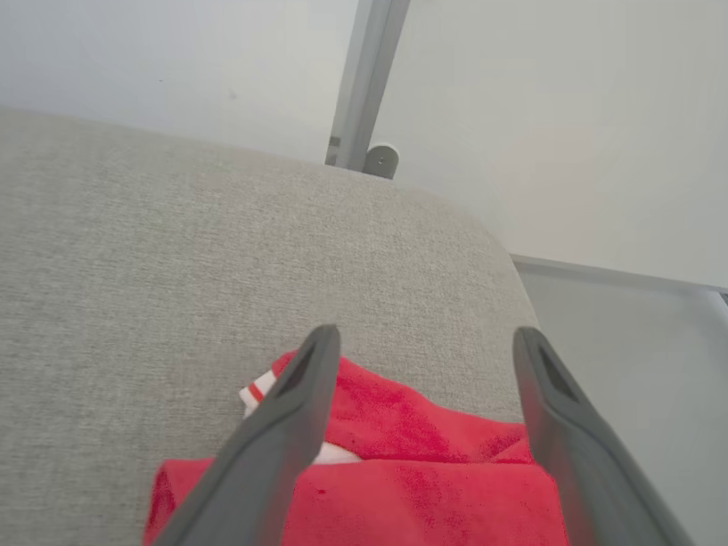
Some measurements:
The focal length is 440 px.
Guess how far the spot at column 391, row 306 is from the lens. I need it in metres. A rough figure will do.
The spot at column 391, row 306 sits about 0.29 metres away.
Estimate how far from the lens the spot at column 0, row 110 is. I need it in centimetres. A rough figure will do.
It's roughly 31 centimetres from the lens.
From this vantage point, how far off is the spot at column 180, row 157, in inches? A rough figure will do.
It's roughly 13 inches from the lens.
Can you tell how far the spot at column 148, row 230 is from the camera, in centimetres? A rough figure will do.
27 centimetres.
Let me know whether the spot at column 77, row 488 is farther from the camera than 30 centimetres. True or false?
False
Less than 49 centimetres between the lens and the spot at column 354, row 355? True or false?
True
